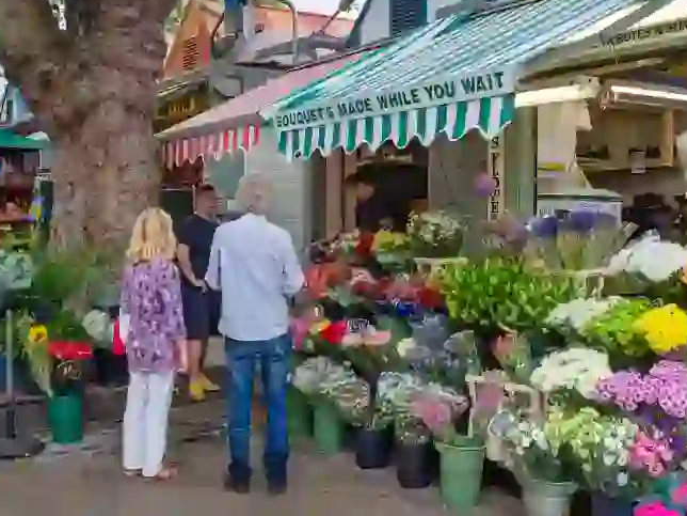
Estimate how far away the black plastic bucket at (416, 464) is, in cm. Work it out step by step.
Opposite edges: (416, 443), (416, 488)
True span ≈ 26.4 cm
Span in the image = 488 - 443 = 45 px
Focal length ≈ 1050 px
Distance = focal length × true span / span in the image = 1050 × 26.4 / 45 = 616.0 cm
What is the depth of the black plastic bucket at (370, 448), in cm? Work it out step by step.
Opposite edges: (372, 428), (372, 468)
True span ≈ 25.0 cm
Span in the image = 468 - 428 = 40 px
Distance = focal length × true span / span in the image = 1050 × 25.0 / 40 = 656.2 cm
